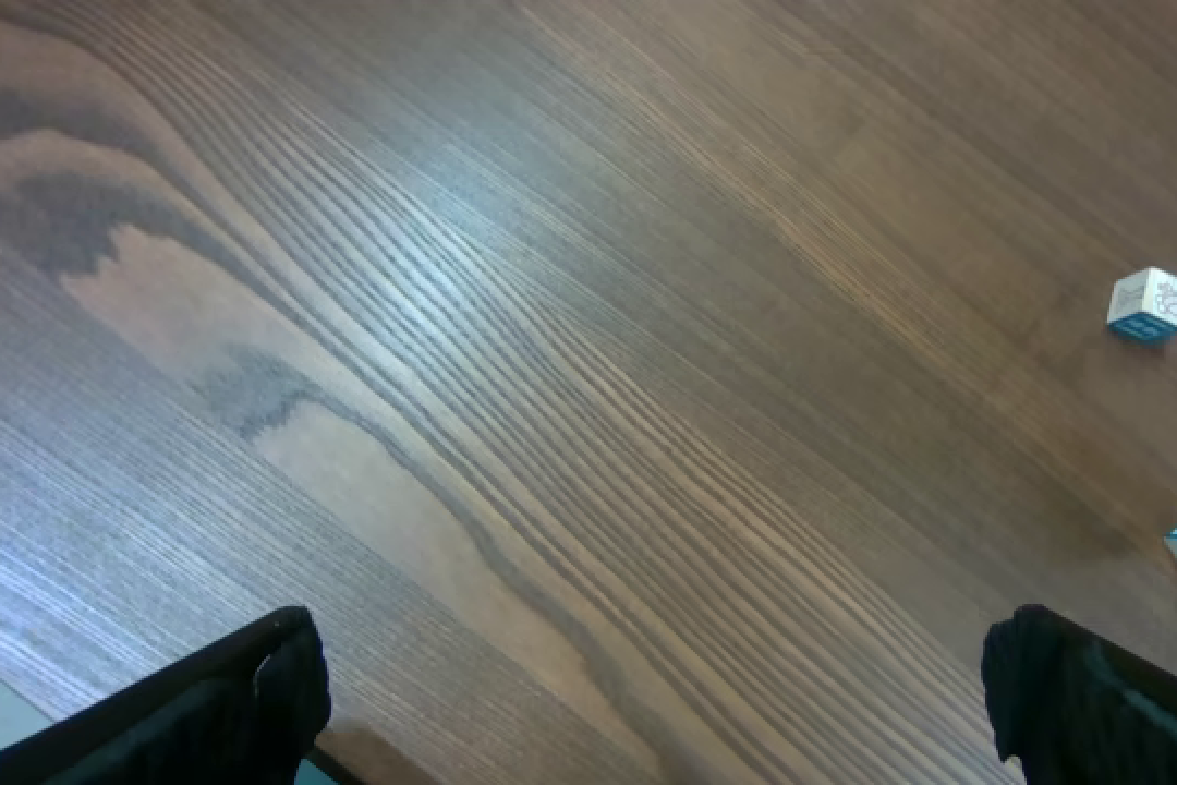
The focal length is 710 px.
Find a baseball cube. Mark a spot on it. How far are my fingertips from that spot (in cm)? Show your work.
Where the fingertips would meet: at (660, 644), depth ≈ 9.5 cm
Baseball cube: at (1151, 297), depth ≈ 41.6 cm
Forward = object depth - fingertip depth = 41.6 - 9.5 = 32.1 cm
Right of the fingertips ≈ 28.8 cm
Down from the fingertips ≈ -9.1 cm
Straight-line distance = √(forward² + right² + down²) = √(32.1² + 28.8² + (-9.1)²) = 44.1 cm
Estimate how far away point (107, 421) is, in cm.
34.1
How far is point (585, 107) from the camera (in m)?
0.411
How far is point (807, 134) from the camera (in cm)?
43.2
